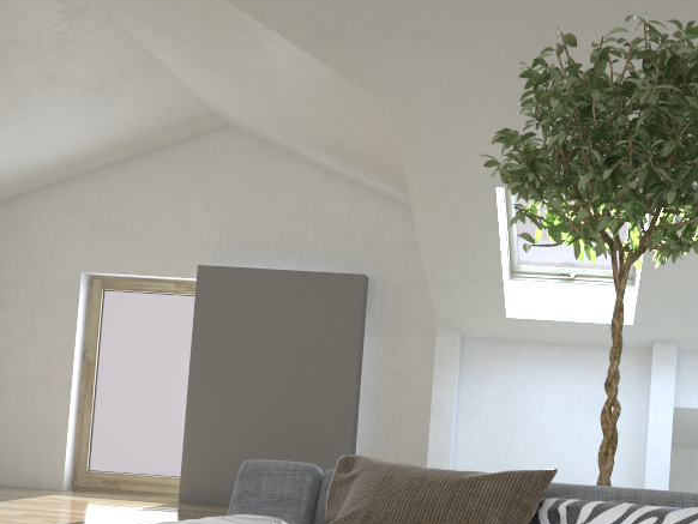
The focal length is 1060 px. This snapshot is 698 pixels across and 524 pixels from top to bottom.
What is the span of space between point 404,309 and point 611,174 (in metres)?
7.45

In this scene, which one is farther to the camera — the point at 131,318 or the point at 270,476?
the point at 131,318

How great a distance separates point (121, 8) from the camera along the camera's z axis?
7.91 meters

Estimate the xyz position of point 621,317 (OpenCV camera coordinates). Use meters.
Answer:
(0.78, 0.15, 3.01)

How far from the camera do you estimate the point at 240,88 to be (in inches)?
340

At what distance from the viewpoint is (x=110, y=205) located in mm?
11054

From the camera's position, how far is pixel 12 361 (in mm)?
10998

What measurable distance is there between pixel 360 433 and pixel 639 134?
25.2 ft

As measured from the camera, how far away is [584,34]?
19.3 feet

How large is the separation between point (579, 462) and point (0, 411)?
18.9ft

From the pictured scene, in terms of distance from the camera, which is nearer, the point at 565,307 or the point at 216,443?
the point at 565,307

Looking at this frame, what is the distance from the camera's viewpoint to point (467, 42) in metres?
6.11

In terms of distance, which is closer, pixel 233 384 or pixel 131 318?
pixel 233 384

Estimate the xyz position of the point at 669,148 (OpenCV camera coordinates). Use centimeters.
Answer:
(84, -30, 278)

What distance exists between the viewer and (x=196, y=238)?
35.5ft

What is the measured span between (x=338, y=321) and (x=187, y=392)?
158cm

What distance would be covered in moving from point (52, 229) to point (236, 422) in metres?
2.78

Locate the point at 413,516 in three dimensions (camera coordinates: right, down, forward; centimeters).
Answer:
(14, 57, 235)

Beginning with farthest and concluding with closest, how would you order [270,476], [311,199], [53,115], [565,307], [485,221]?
[311,199] > [53,115] > [565,307] > [485,221] > [270,476]

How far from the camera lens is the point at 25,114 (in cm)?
959

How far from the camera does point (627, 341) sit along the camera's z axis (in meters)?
8.81

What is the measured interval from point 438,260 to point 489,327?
1109 millimetres

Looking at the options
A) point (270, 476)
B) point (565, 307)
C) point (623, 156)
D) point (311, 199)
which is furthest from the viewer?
point (311, 199)
